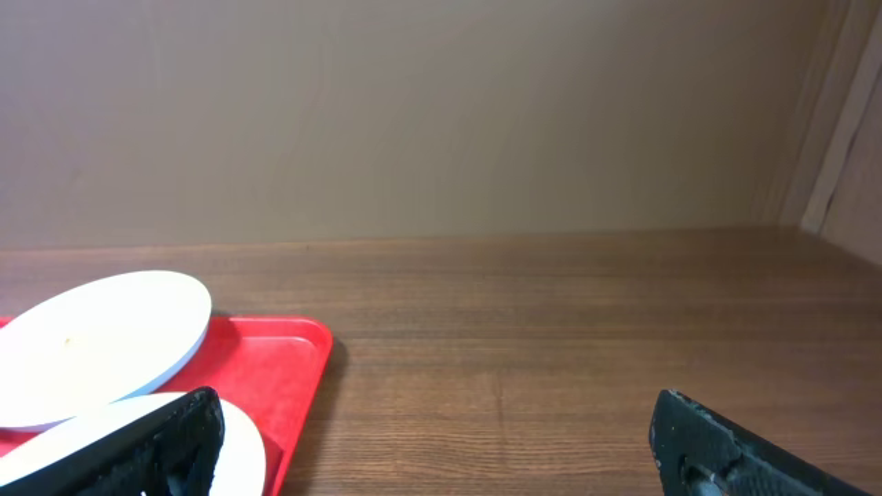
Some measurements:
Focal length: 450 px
camera-to-large red plastic tray at (x=258, y=360) distance ... 39 cm
axial distance tip to the plate at (x=108, y=338) ... 27 cm
the plate at (x=108, y=338) lateral position vs fingertips ... left by 31 cm
